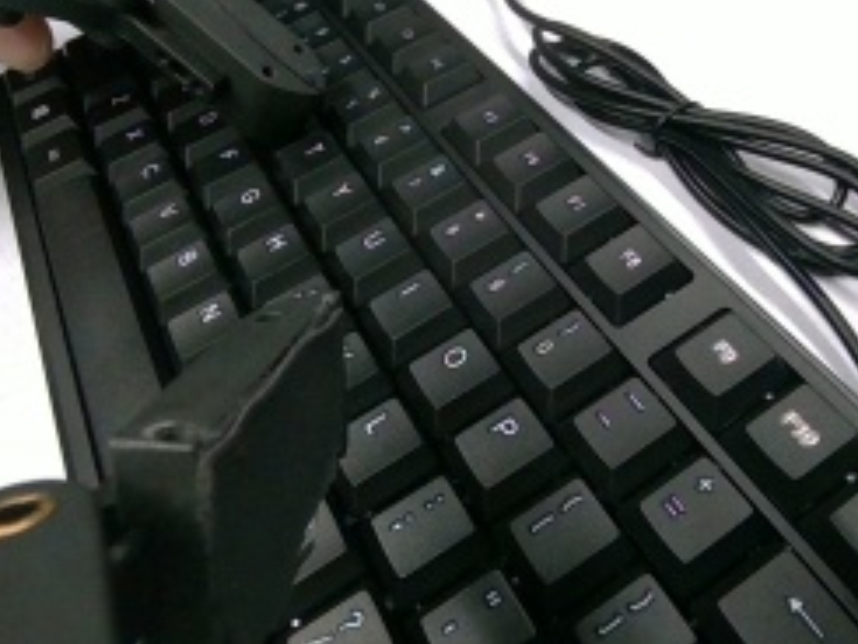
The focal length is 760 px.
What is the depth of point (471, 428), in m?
0.135
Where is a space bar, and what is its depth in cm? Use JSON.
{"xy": [117, 376], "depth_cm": 15.8}
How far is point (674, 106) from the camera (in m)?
0.196
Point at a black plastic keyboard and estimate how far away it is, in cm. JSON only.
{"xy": [621, 523], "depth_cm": 12.6}
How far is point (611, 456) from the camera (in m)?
0.128
